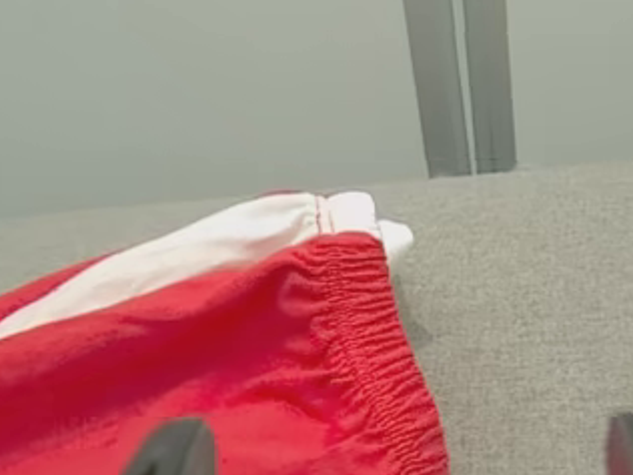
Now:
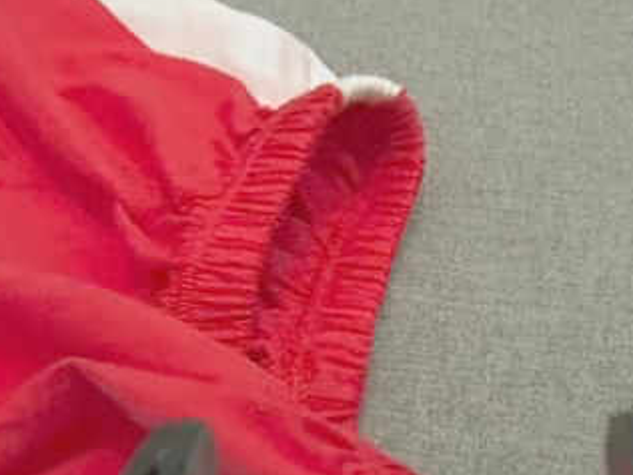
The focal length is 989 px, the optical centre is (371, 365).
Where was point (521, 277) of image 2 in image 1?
out of view
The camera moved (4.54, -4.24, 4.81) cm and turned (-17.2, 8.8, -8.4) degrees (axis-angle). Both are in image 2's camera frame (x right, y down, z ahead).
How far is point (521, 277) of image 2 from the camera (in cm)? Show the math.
Match in image 1: out of view, so can't triangulate
Depth: about 25.8 cm
